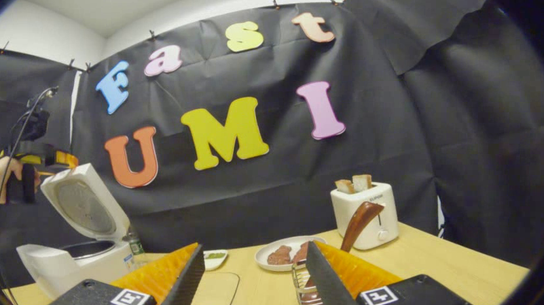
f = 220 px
**Calculate the distance from the point at column 228, row 74 to the point at column 129, row 148.
(1) 654 mm (2) 362 mm (3) 1179 mm**
1

**Quick one: depth of the point at column 251, row 135?
(1) 937 mm (2) 1582 mm**
1

**depth from camera for the point at column 228, row 74
(1) 417 mm (2) 628 mm (3) 277 mm (4) 945 mm**
4

